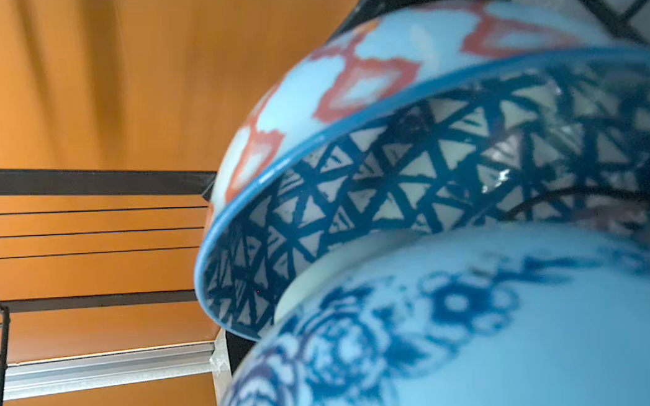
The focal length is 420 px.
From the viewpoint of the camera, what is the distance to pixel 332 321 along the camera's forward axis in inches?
2.73

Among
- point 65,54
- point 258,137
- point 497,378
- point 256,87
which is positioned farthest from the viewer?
point 256,87

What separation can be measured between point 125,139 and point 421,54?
0.905 ft

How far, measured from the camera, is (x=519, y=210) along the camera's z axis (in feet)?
0.51

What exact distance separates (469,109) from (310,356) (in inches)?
4.02

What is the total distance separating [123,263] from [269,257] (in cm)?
34.9

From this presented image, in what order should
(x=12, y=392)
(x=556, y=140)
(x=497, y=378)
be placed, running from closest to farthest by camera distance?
(x=497, y=378) → (x=556, y=140) → (x=12, y=392)

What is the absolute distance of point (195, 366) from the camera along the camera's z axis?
69.6 cm

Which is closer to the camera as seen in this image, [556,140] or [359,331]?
[359,331]

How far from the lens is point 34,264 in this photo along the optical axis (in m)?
0.38

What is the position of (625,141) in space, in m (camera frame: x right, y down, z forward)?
(0.066, -0.012, 0.120)

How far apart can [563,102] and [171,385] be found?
0.71 m

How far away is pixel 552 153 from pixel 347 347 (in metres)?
0.10

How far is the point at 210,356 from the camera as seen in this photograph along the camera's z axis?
0.71 meters

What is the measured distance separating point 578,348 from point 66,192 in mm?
146

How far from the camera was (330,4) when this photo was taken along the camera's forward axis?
0.910ft

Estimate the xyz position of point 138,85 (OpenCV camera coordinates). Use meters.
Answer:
(-0.125, -0.074, 0.267)

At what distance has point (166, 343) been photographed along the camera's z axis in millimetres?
659

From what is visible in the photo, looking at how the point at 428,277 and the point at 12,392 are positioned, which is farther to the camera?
the point at 12,392

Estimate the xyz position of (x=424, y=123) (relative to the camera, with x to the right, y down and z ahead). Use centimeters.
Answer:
(2.9, -2.3, 15.1)

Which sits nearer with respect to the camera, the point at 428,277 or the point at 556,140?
the point at 428,277

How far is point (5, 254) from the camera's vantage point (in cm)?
35.0

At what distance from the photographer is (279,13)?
0.27 m
